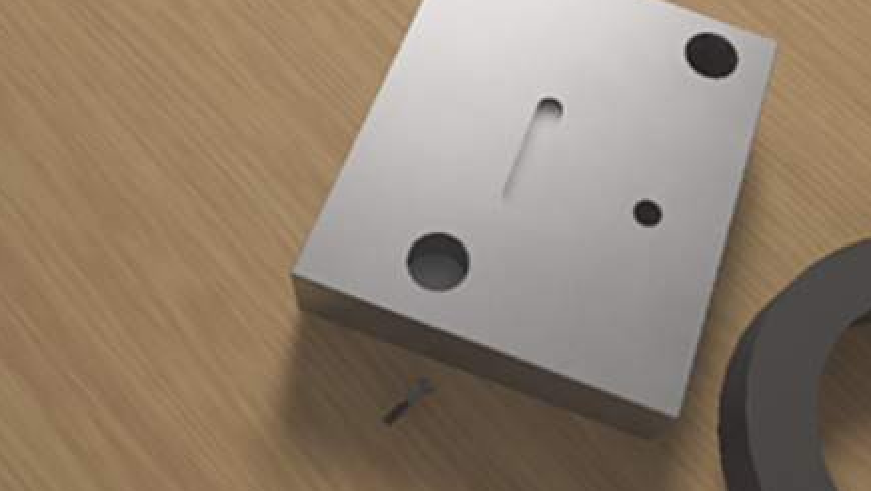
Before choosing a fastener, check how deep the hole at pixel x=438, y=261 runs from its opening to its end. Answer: 15 millimeters.
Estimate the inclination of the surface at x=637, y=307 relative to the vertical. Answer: 90 degrees.
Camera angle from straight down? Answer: 22 degrees.
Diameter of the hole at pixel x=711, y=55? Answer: 17 millimeters.
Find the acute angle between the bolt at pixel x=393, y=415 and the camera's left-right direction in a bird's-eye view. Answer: 45 degrees.
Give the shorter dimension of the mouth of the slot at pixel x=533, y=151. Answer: 8 millimeters.
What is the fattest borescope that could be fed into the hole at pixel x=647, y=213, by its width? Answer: 9 millimeters.
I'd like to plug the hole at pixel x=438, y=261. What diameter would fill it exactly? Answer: 17 millimeters.
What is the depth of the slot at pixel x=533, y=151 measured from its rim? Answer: 3 millimeters.
